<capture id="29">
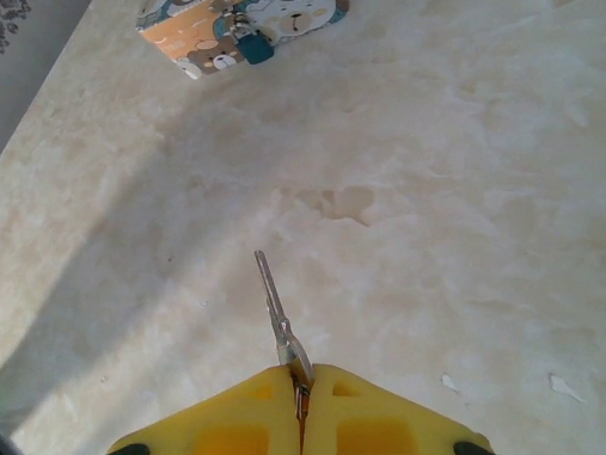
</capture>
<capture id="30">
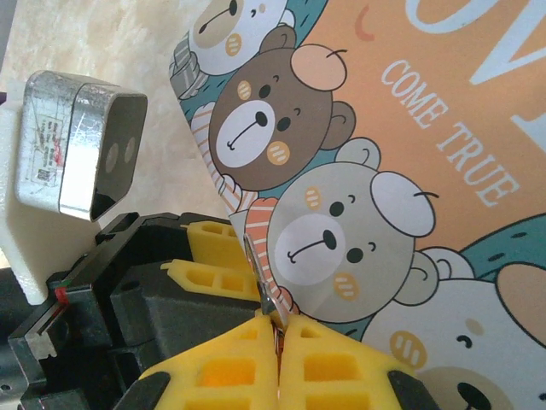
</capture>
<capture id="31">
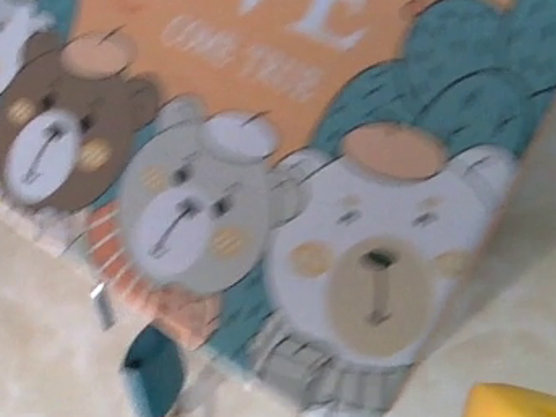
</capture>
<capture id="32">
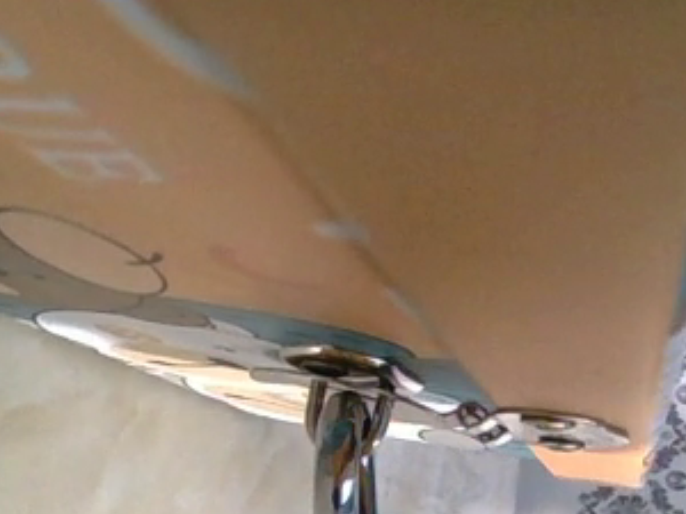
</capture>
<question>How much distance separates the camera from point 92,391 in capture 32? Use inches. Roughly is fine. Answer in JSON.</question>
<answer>{"estimate_in": 5}</answer>
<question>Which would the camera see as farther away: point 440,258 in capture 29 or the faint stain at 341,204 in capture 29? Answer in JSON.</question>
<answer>{"estimate": "faint stain at 341,204 in capture 29"}</answer>
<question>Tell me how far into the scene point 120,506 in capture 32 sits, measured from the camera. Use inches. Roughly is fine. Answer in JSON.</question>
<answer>{"estimate_in": 5}</answer>
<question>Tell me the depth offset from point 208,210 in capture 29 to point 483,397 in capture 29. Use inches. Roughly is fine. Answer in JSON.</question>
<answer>{"estimate_in": -6}</answer>
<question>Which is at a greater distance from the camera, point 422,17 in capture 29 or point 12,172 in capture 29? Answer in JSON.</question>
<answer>{"estimate": "point 12,172 in capture 29"}</answer>
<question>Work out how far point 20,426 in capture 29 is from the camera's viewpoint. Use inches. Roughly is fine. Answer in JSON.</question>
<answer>{"estimate_in": 15}</answer>
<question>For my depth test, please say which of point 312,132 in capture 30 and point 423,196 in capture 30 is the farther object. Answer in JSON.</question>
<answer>{"estimate": "point 312,132 in capture 30"}</answer>
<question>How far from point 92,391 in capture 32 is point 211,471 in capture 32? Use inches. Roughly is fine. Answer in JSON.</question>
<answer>{"estimate_in": 2}</answer>
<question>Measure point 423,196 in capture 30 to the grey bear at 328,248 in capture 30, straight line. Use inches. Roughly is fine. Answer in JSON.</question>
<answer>{"estimate_in": 1}</answer>
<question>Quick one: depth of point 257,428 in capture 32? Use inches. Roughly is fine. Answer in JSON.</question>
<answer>{"estimate_in": 7}</answer>
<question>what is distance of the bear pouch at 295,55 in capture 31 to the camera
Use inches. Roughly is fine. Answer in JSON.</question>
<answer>{"estimate_in": 6}</answer>
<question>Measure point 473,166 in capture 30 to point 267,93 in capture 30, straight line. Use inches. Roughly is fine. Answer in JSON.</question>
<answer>{"estimate_in": 3}</answer>
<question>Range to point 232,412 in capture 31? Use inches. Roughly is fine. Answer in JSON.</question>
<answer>{"estimate_in": 9}</answer>
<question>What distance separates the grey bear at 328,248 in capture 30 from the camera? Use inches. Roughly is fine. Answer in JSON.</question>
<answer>{"estimate_in": 4}</answer>
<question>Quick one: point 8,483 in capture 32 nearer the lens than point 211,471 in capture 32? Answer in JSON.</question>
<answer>{"estimate": true}</answer>
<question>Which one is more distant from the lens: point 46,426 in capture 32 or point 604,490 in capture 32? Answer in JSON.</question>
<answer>{"estimate": "point 604,490 in capture 32"}</answer>
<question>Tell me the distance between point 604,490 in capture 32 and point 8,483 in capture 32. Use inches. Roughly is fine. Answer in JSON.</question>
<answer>{"estimate_in": 23}</answer>
